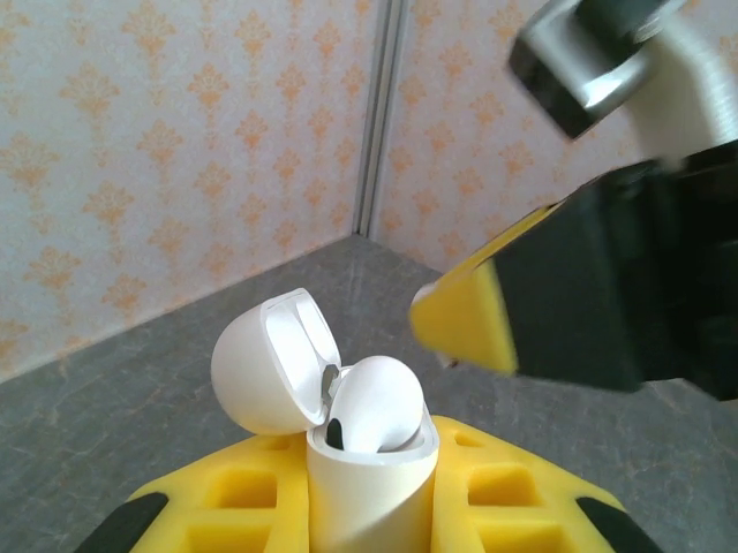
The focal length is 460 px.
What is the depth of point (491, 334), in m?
0.135
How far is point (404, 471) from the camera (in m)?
0.063
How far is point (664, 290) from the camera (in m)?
0.129
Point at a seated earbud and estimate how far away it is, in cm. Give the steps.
Location: (375, 415)
Edges: (334, 395), (421, 417)
Apparent size = sqrt((421 - 334)^2 + (417 - 395)^2) = 90 px
Physical size: about 1.4 cm
Depth = focal length * physical size / apparent size = 460 * 1.4 / 90 = 7.2 cm
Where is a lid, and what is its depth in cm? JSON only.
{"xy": [272, 354], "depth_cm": 6.4}
